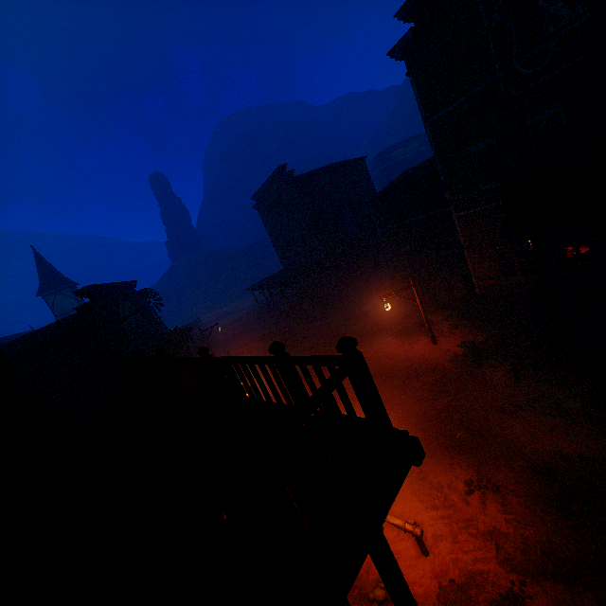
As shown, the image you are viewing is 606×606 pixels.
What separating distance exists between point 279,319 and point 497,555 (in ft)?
86.9

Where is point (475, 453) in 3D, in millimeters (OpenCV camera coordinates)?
(4545, 3947, 7969)

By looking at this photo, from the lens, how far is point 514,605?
504 cm

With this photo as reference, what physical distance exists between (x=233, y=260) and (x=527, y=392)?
66648 millimetres

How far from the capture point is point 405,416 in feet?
34.0

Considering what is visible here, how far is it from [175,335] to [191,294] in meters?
57.3

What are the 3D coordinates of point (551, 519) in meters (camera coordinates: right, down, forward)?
(4.89, 4.25, 5.96)

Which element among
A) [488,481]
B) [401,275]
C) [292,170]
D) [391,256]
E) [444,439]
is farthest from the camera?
[292,170]

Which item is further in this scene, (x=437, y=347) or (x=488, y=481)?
(x=437, y=347)

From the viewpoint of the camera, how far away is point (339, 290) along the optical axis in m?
27.6

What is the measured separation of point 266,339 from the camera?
26.6 meters

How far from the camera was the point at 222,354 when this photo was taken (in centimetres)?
2805

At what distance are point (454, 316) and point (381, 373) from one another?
5028 millimetres

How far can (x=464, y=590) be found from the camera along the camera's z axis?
5.47 m

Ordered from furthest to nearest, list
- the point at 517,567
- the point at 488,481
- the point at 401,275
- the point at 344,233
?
the point at 344,233, the point at 401,275, the point at 488,481, the point at 517,567

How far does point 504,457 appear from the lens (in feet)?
24.7

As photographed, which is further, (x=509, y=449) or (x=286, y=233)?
(x=286, y=233)

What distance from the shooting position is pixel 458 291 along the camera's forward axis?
16141 millimetres

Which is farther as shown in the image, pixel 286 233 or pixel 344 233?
pixel 286 233

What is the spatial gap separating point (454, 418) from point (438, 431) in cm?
68

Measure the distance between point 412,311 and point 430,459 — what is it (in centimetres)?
1143

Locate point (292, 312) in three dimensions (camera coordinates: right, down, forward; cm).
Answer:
(-103, 94, 2855)

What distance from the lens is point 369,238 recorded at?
91.4ft
